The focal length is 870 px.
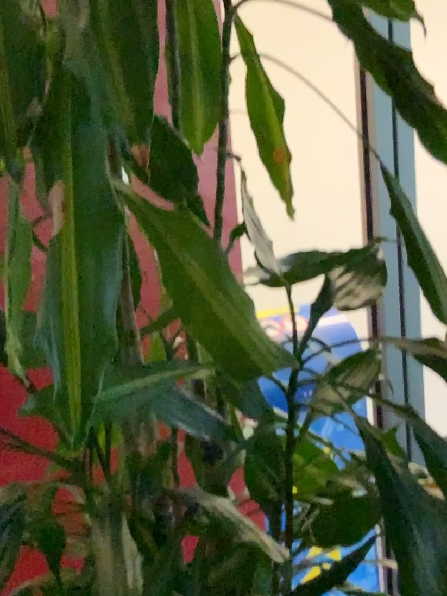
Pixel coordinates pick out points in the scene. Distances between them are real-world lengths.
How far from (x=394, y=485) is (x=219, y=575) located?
0.29 m

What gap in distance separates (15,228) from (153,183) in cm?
13

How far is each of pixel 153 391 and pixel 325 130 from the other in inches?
127

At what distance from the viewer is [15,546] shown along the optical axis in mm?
780

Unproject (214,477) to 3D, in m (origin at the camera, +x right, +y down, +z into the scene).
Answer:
(-0.01, 0.22, 1.07)

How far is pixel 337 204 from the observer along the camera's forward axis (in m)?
4.01

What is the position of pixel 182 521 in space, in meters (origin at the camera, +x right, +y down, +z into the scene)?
(-0.04, 0.24, 0.94)

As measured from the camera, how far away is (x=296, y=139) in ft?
12.8

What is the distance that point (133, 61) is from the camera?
55 centimetres

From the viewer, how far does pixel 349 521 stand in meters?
0.98

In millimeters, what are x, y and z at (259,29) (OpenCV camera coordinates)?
(145, -1080, 3570)

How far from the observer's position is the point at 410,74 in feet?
3.42

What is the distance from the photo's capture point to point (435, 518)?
2.44ft

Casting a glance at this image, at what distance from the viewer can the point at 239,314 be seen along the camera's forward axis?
2.24ft

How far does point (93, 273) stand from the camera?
495 millimetres

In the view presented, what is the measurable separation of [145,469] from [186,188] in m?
0.29
